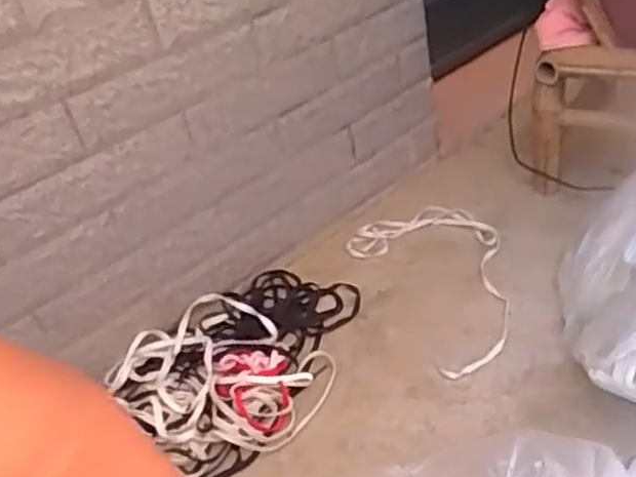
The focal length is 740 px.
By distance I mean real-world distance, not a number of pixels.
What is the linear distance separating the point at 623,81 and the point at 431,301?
40.0 centimetres

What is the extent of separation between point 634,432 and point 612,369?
0.360ft

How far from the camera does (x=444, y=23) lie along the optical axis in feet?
4.868

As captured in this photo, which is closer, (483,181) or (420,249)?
(420,249)

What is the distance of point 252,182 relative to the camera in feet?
3.295

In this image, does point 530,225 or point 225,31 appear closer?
point 225,31

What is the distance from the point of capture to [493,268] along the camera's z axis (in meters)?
1.016

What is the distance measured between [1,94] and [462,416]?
0.567m

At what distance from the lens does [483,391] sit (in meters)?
0.848

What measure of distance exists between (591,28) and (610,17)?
3.0cm

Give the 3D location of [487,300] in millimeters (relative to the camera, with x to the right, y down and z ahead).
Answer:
(225, 81, 963)

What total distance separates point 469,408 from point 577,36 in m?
0.537

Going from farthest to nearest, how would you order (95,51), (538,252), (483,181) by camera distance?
(483,181), (538,252), (95,51)

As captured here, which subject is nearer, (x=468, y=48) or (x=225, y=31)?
(x=225, y=31)

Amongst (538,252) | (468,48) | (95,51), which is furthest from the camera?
(468,48)

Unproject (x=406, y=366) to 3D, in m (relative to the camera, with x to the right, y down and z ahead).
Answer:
(0.108, 0.156, 0.893)

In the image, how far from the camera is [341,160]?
109.9cm

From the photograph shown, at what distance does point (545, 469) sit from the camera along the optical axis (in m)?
0.598

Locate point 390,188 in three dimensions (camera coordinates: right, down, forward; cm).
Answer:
(12.1, -8.2, 122.3)

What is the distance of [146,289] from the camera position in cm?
93.2

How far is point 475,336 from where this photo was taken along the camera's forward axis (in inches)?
35.65

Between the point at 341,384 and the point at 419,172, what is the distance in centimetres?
49.1

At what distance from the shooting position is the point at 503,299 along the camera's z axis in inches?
37.69
